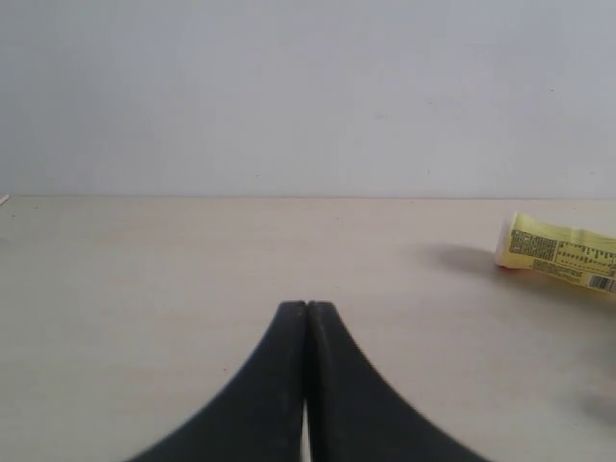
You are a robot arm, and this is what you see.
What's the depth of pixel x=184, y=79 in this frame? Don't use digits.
sixty-three centimetres
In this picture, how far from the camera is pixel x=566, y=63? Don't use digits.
sixty-four centimetres
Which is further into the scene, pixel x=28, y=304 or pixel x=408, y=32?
pixel x=408, y=32
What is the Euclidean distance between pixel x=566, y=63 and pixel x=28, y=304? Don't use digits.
seventy-one centimetres
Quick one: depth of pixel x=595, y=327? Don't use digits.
forty-five centimetres
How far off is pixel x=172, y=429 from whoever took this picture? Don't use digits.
thirty-five centimetres
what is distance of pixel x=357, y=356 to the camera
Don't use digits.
nine centimetres
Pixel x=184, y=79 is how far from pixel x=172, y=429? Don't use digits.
forty-four centimetres
